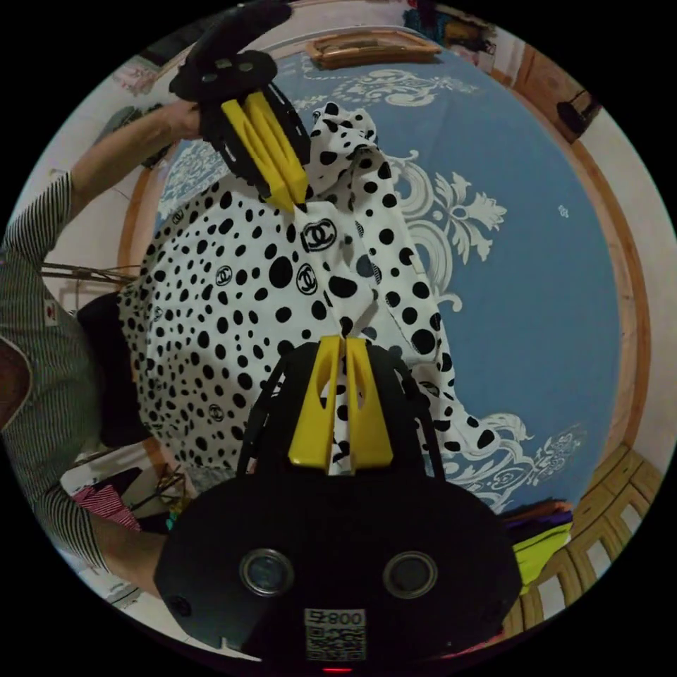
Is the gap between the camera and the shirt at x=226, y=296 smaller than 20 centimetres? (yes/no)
no

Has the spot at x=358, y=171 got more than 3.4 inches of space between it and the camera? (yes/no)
yes

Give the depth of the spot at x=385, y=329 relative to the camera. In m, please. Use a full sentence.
In camera coordinates, the spot at x=385, y=329 has a depth of 0.232 metres.

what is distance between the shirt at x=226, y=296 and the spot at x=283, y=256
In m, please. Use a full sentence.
Measured in 3D, the distance from the shirt at x=226, y=296 to the spot at x=283, y=256 is 0.114 metres.

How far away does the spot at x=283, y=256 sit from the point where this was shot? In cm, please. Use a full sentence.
From the viewpoint of this photo, the spot at x=283, y=256 is 24.6 centimetres away.

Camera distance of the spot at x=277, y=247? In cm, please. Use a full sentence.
The z-distance from the camera to the spot at x=277, y=247 is 24.7 centimetres.

